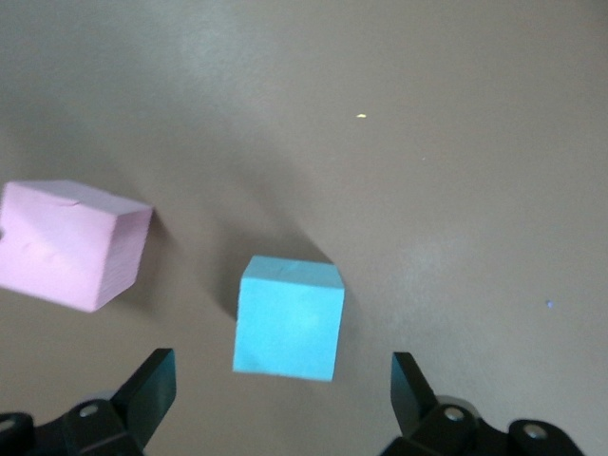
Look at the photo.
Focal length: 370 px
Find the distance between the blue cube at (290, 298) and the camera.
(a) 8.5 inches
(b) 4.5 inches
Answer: a
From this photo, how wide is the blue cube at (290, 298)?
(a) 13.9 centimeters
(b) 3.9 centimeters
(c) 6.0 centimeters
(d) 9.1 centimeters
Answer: c
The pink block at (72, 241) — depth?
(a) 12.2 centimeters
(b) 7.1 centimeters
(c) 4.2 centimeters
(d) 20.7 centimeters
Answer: d
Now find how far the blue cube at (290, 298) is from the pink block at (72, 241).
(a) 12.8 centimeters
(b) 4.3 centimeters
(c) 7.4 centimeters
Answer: a
